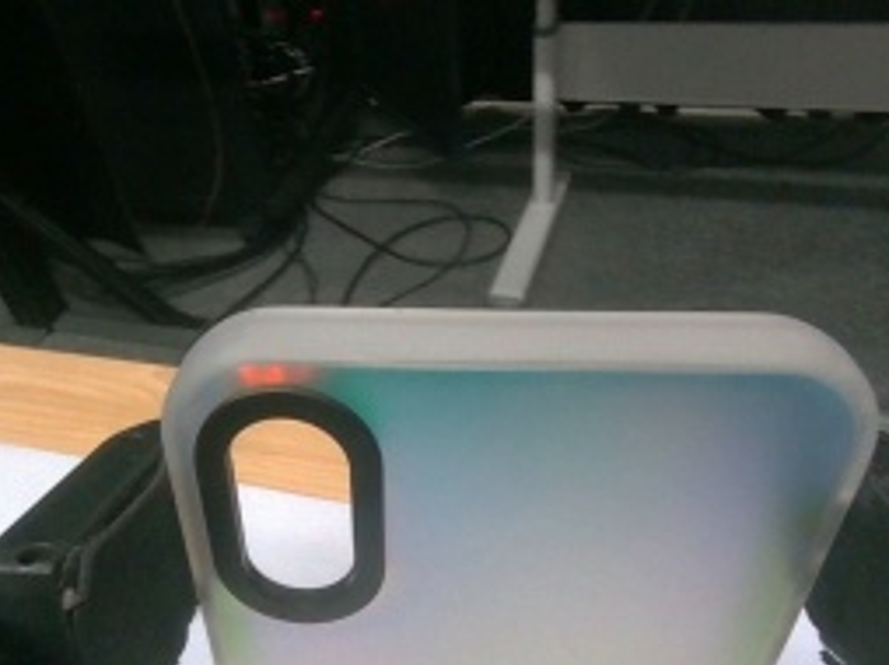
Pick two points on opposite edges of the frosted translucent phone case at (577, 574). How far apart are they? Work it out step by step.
Physical size ≈ 6.5 cm
Endpoints: (197, 574), (813, 574)
Size in pixels = 813 − 197 = 616 px
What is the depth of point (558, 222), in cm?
167.4
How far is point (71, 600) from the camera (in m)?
0.07
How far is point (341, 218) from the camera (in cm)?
177.6
